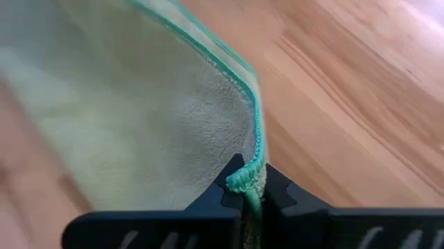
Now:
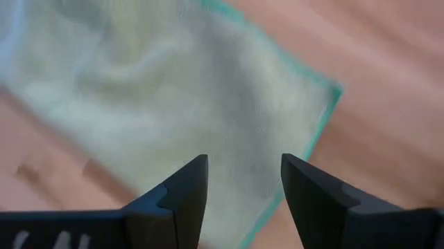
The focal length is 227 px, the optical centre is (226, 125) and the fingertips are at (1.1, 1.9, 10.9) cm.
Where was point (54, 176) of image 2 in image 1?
[26, 178]
